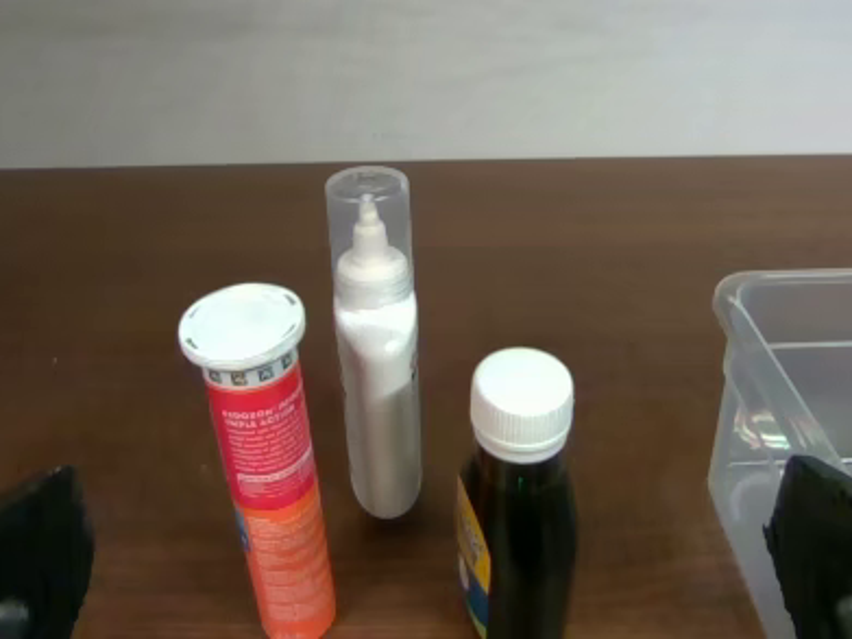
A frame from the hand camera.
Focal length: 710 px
Operator: What's the z-distance of the white cap at (x=519, y=391) from the camera?
Robot: Roughly 7.9 in.
Operator: camera to the white bottle distance pls
Robot: Close to 10.0 in.
Operator: What left-right shift would put the TCP in line with the white bottle?
Robot: My estimate is 0.9 in left.
